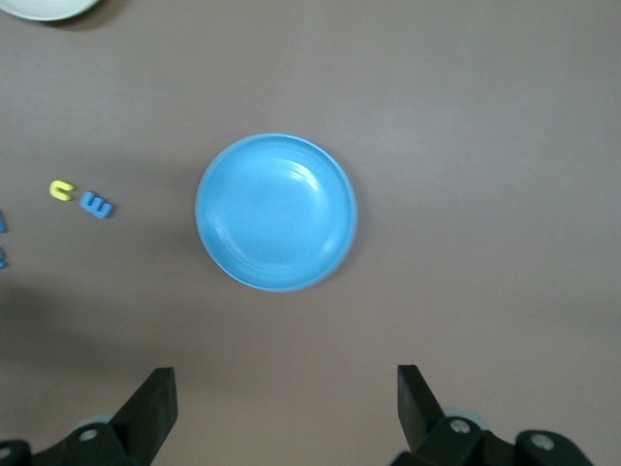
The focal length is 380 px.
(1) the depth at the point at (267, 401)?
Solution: about 21.5 in
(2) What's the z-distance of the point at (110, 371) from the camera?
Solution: about 21.5 in
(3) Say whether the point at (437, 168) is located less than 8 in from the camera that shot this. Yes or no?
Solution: no
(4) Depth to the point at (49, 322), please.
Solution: about 21.0 in
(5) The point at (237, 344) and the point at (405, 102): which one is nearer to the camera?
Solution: the point at (405, 102)
